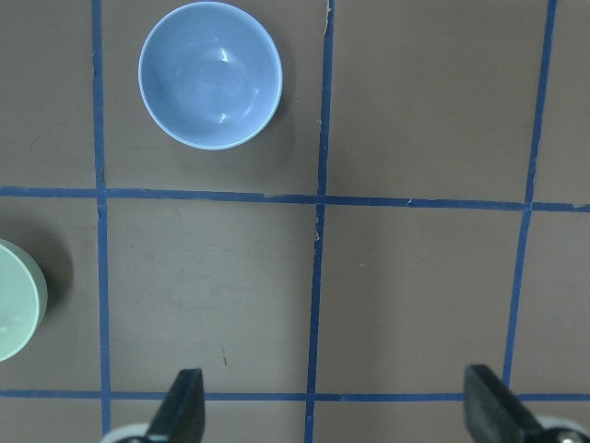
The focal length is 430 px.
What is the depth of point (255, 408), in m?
0.513
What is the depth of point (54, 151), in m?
0.458
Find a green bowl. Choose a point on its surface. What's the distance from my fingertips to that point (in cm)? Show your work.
Where the fingertips would meet: at (330, 376), depth: about 16.0 cm
Green bowl: at (23, 286), depth: about 46.5 cm
Ahead = object depth - fingertip depth = 46.5 - 16.0 = 30.5 cm
Right of the fingertips: about -31.1 cm
Down from the fingertips: about 1.2 cm
Straight-line distance = sqrt(ahead^2 + right^2 + down^2) = sqrt(30.5^2 + (-31.1)^2 + 1.2^2) = 43.6 cm
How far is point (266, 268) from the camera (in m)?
0.489
